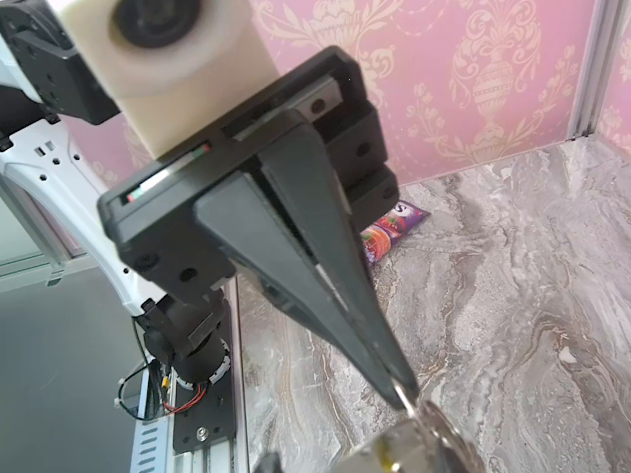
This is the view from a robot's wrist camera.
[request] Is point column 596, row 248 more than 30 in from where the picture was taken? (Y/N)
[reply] N.
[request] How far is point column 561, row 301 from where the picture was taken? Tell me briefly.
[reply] In this image, the depth of point column 561, row 301 is roughly 550 mm.
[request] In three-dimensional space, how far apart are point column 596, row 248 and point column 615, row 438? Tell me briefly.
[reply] The real-world distance between point column 596, row 248 and point column 615, row 438 is approximately 272 mm.
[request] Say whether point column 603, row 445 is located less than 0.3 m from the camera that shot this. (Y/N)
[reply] N.
